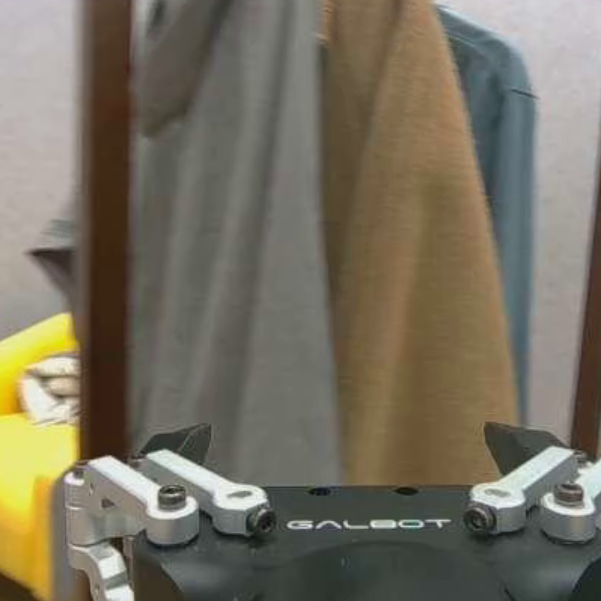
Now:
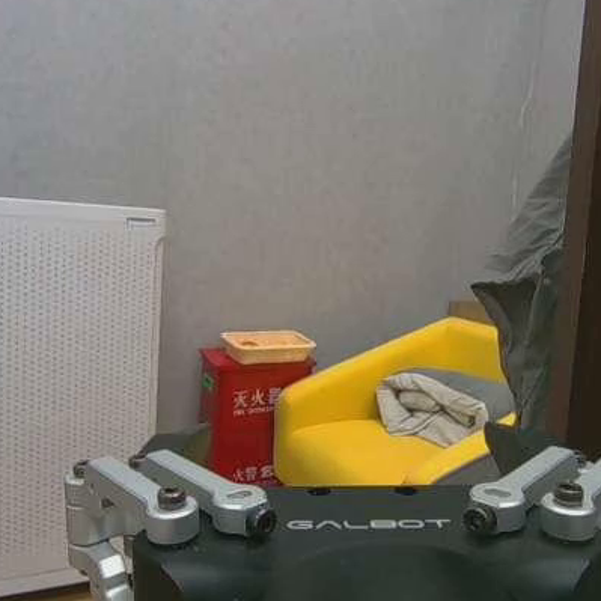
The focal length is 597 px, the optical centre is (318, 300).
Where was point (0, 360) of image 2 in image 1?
out of view
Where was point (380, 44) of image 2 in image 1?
hidden
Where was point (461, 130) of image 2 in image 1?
hidden
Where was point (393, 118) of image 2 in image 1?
hidden
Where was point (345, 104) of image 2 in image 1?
hidden
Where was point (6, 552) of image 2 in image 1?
out of view
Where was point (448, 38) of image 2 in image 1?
hidden
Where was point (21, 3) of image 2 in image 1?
out of view
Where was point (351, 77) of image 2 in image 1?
hidden
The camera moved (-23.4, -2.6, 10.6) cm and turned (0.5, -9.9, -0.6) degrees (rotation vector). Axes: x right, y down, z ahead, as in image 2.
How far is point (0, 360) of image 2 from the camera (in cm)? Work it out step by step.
Match in image 1: out of view, so can't triangulate
Estimated depth ≈ 120.0 cm
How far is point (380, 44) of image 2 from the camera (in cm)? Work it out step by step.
Match in image 1: hidden, so can't triangulate
Estimated depth ≈ 194.8 cm
